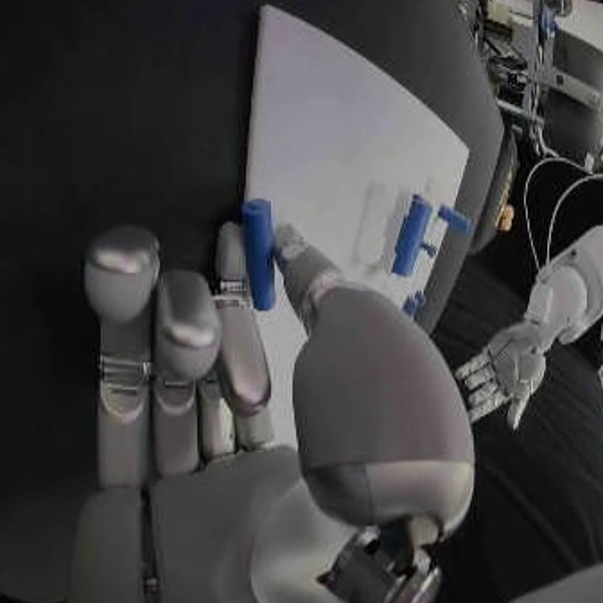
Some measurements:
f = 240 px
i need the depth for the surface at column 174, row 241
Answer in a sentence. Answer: From the lens, the surface at column 174, row 241 is about 10.3 cm away.
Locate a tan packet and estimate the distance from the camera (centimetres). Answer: I'd need a view that shows the tan packet, and this one doesn't.
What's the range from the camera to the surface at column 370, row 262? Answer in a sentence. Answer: The estimated depth of the surface at column 370, row 262 from the camera is 22.7 cm.
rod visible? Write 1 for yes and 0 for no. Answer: 1
